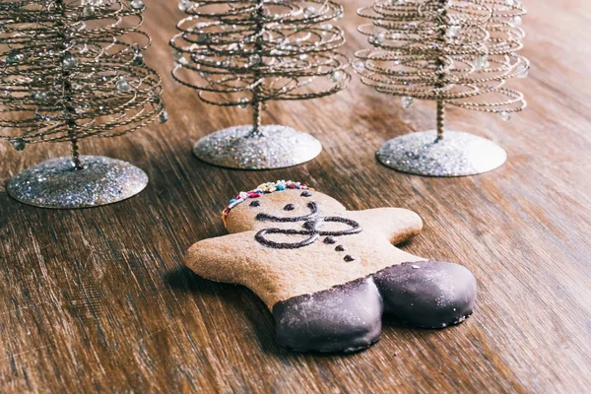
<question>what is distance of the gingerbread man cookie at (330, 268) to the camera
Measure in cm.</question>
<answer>39.9 cm</answer>
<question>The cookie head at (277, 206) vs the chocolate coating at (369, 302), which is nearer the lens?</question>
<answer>The chocolate coating</answer>
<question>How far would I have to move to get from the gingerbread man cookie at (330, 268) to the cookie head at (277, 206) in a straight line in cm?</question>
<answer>5.3 cm</answer>
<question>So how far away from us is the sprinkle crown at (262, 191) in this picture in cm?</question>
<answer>45.7 cm</answer>
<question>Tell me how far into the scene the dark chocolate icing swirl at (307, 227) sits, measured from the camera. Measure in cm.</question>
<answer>42.7 cm</answer>
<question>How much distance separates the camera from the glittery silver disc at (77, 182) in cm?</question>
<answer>48.2 cm</answer>
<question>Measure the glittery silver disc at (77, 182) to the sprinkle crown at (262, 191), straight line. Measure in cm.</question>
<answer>8.4 cm</answer>
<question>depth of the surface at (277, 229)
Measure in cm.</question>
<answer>42.5 cm</answer>
